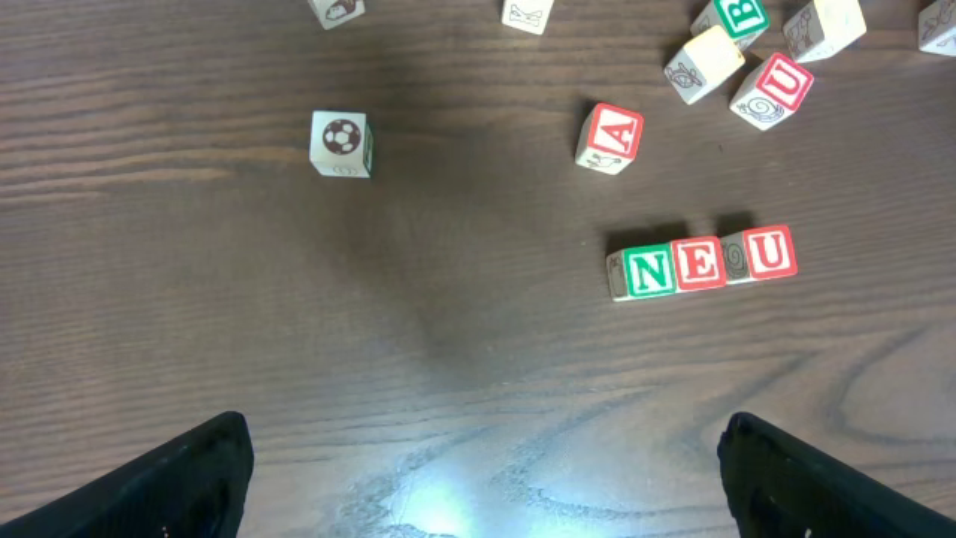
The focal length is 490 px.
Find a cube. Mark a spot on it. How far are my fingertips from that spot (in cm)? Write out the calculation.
Where the fingertips would meet: at (476, 441), depth ≈ 9.5 cm
Cube: at (705, 62), depth ≈ 29.7 cm
Ahead = object depth - fingertip depth = 29.7 - 9.5 = 20.2 cm
Right of the fingertips ≈ 14.0 cm
Down from the fingertips ≈ -16.2 cm
Total distance = sqrt(ahead^2 + right^2 + down^2) = sqrt(20.2^2 + 14.0^2 + (-16.2)^2) = 29.4 cm
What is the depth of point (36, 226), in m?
0.285
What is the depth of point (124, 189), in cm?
29.2
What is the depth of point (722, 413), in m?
0.303
